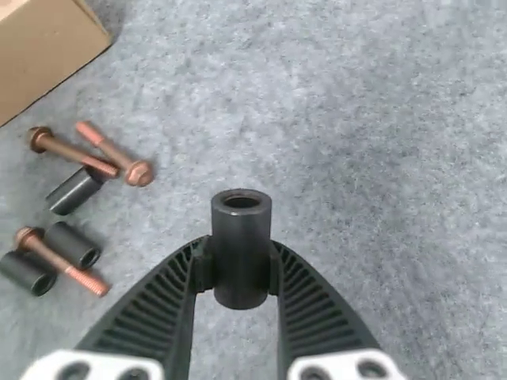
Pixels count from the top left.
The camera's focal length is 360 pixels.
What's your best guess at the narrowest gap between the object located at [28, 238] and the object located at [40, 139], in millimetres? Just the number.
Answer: 51
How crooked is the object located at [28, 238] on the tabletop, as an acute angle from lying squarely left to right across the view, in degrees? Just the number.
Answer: 28
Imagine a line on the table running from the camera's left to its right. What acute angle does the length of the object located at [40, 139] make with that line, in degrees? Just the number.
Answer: 19
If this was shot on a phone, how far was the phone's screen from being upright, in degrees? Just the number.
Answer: 74
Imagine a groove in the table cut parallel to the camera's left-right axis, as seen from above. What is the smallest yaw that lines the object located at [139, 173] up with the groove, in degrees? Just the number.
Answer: 35
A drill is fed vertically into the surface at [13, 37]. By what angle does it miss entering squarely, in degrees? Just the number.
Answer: 89
